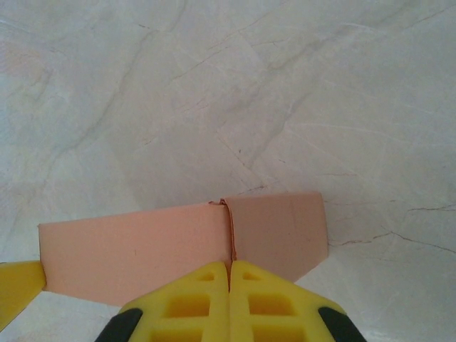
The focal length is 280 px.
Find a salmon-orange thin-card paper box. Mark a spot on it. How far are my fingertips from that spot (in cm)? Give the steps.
Where the fingertips would meet: pixel (229, 277), depth ≈ 9.3 cm
Salmon-orange thin-card paper box: pixel (110, 259), depth ≈ 13.1 cm
Ahead = object depth - fingertip depth = 13.1 - 9.3 = 3.8 cm
Right of the fingertips ≈ -5.5 cm
Down from the fingertips ≈ 0.6 cm
Total distance = √(ahead² + right² + down²) = √(3.8² + (-5.5)² + 0.6²) = 6.7 cm
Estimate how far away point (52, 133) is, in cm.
38.0
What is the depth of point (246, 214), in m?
0.102
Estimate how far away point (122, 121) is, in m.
0.290
